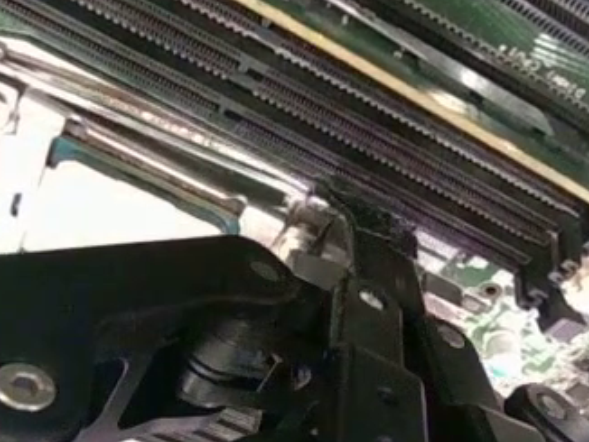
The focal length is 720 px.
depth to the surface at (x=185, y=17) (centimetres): 13
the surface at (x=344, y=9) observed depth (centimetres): 12
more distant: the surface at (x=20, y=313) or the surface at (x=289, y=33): surface at (x=289, y=33)
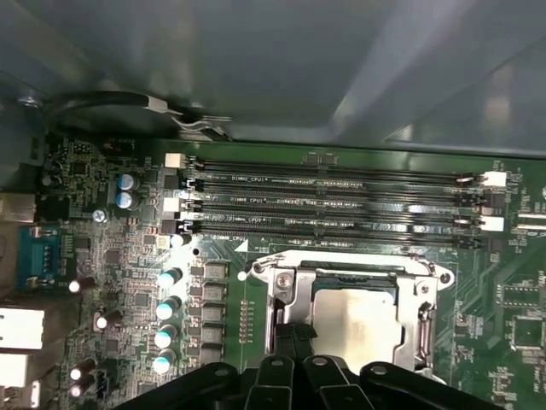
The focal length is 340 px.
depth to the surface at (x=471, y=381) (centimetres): 17
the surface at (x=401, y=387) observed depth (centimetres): 10
